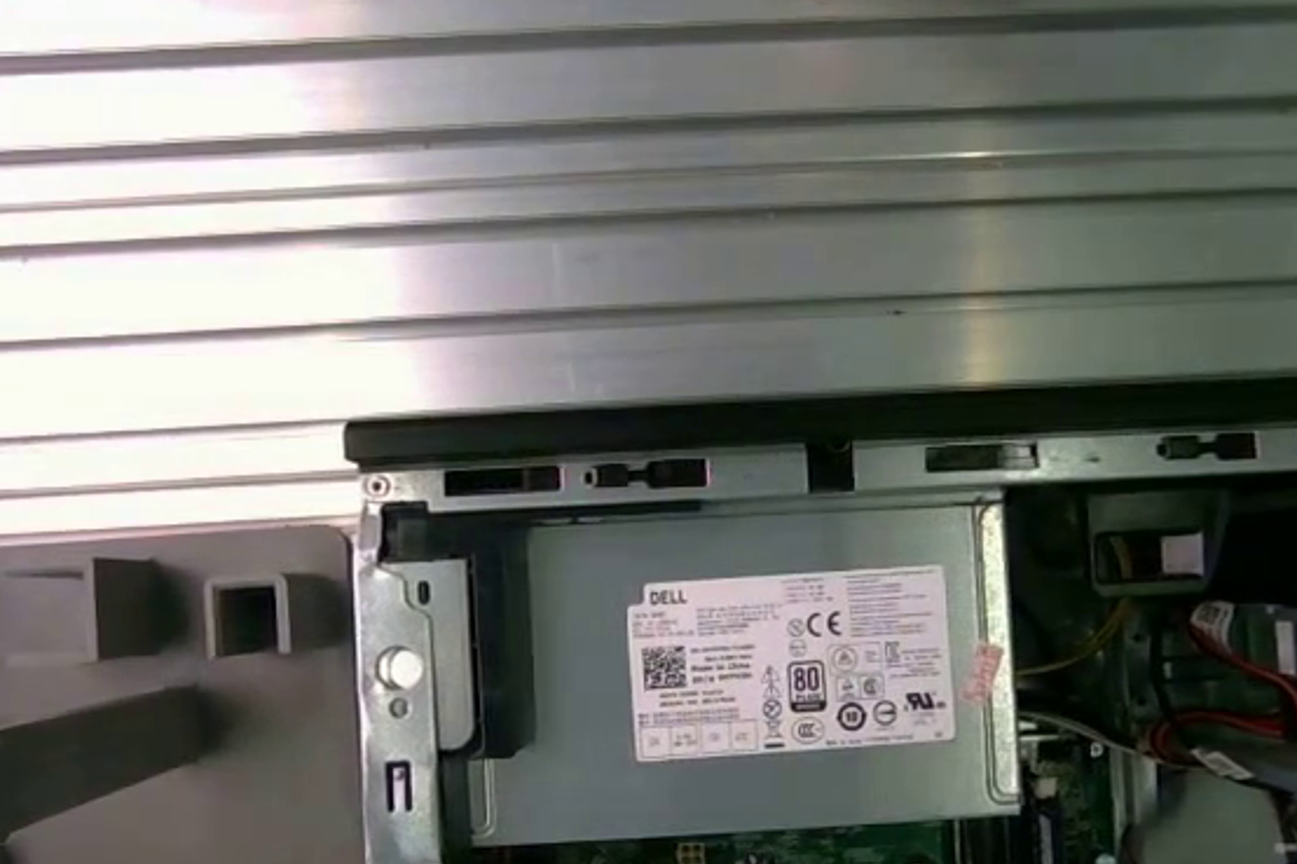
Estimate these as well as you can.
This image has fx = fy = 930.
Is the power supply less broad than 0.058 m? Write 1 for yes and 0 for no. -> 0
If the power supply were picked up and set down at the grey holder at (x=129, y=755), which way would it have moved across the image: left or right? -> left
